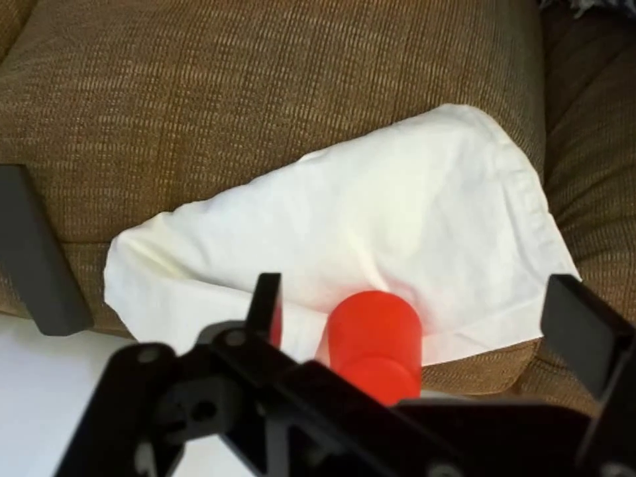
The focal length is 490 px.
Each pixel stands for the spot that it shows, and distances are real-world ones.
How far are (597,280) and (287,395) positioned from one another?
1.370 feet

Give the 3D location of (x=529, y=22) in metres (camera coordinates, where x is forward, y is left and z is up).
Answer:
(0.502, -0.217, 0.223)

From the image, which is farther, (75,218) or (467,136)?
(75,218)

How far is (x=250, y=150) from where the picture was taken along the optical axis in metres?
0.372

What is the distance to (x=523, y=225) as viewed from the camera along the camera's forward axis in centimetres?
34.6

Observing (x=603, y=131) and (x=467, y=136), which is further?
(x=603, y=131)

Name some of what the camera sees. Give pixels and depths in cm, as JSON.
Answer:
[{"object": "red cup", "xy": [375, 331], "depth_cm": 34.3}]

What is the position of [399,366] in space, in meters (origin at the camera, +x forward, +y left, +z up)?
(0.320, -0.054, -0.084)

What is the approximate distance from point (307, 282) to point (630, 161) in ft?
1.076

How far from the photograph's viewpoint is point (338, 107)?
0.379 meters

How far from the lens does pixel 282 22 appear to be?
401 millimetres

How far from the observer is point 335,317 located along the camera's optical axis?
371 millimetres

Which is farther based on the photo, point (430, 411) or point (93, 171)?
point (93, 171)

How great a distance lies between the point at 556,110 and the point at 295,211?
1.101ft

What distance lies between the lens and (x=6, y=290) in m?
0.425

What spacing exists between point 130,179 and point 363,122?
18.6 centimetres

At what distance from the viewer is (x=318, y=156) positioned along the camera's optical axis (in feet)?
1.177

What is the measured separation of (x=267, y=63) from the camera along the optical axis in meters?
0.385
